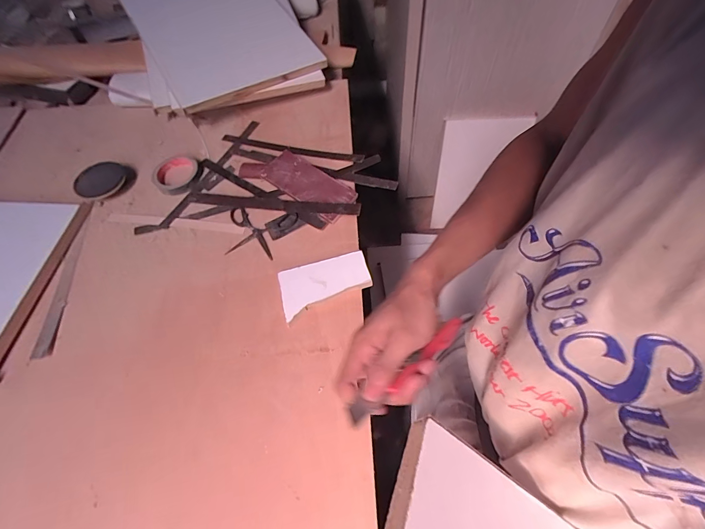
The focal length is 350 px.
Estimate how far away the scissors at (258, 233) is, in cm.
64.4
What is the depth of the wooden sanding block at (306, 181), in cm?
69.0
